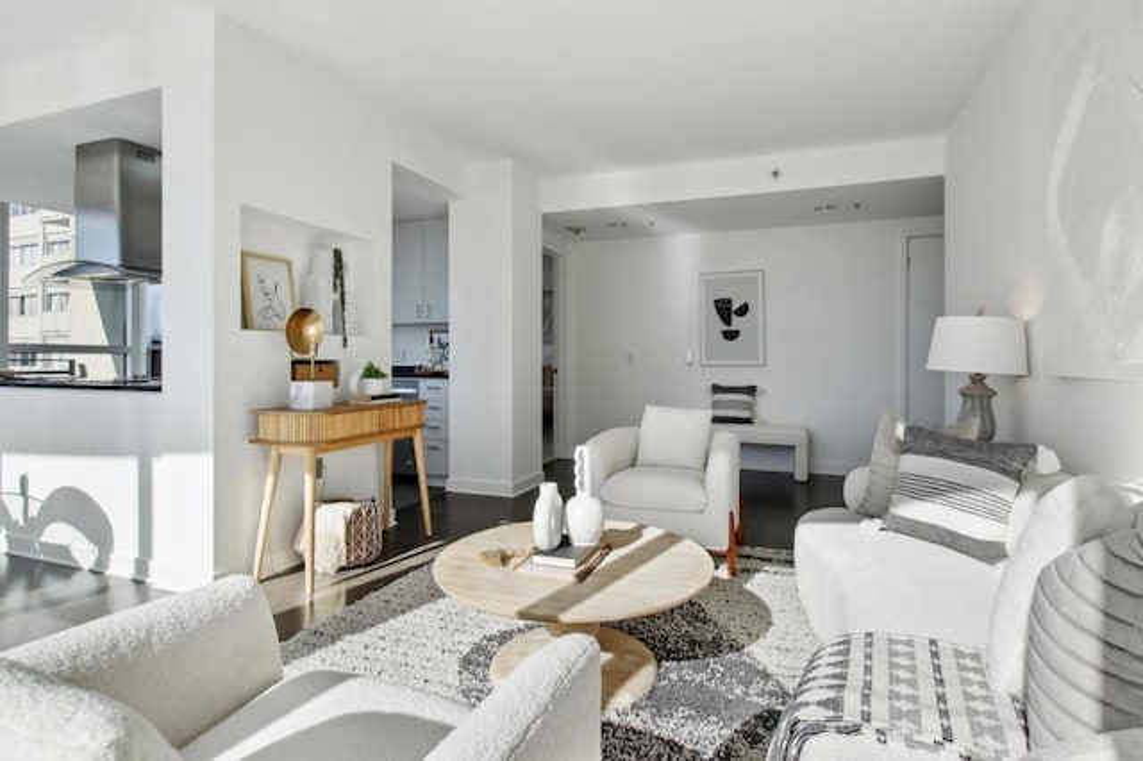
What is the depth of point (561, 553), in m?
2.095
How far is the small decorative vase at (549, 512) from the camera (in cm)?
214.6
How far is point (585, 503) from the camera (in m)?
2.209
